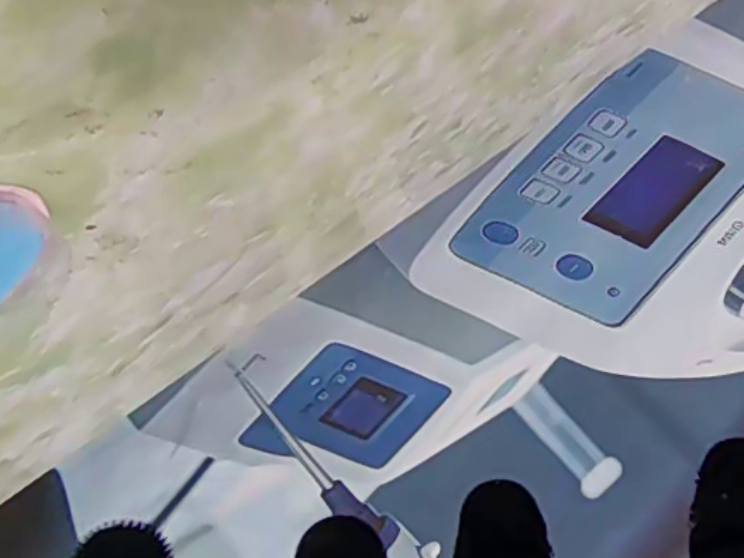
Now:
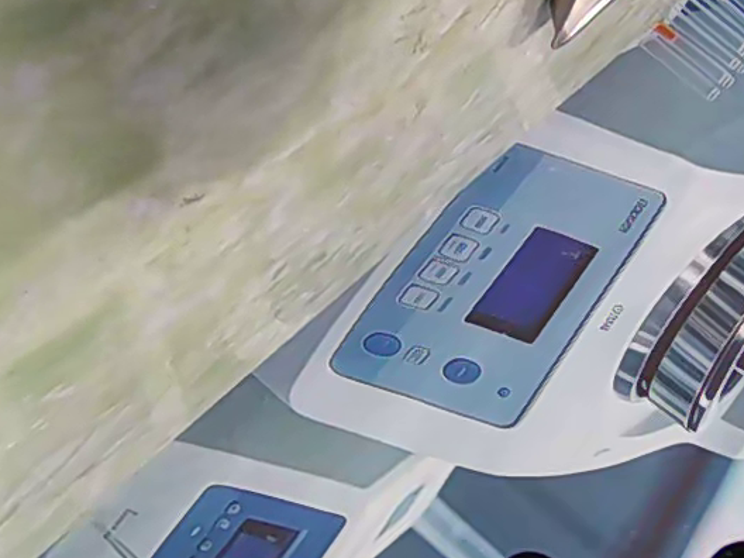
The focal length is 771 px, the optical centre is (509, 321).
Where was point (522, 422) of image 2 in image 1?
[628, 323]
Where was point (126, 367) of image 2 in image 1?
[276, 192]
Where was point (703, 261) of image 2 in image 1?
out of view
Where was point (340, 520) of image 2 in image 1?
[446, 391]
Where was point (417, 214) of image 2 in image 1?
[548, 104]
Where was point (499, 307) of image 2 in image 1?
[618, 210]
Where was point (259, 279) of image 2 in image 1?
[400, 133]
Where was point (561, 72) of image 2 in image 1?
out of view
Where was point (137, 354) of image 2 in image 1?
[287, 181]
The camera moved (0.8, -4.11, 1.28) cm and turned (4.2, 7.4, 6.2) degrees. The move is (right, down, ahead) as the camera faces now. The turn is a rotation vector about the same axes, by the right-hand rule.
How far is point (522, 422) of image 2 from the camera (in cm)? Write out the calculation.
Same point in image 1: (628, 323)
Lens distortion: small
With the camera's turn undone = (628, 323) rotated by (-4.2, -7.4, -6.2) degrees = (530, 372)
Shift in y = 372 - 422 = -50 px
Pixels from centre = 372 - 321 = 51 px
Depth = (focal length × move down - pixels from centre × move ahead) / shift = (771 × (-4.11) - 51 × 1.28) / (-50) = (-3168.81 - 65.28) / (-50) = -3234.09 / (-50) = 64.7 cm
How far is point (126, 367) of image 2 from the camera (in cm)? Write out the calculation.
Same point in image 1: (276, 192)
Lens distortion: small
With the camera's turn undone = (276, 192) rotated by (-4.2, -7.4, -6.2) degrees = (155, 277)
Shift in y = 277 - 367 = -90 px
Pixels from centre = 277 - 321 = -44 px
Depth = (focal length × move down - pixels from centre × move ahead) / shift = (771 × (-4.11) - (-44) × 1.28) / (-90) = (-3168.81 - (-56.32)) / (-90) = -3112.49 / (-90) = 34.6 cm
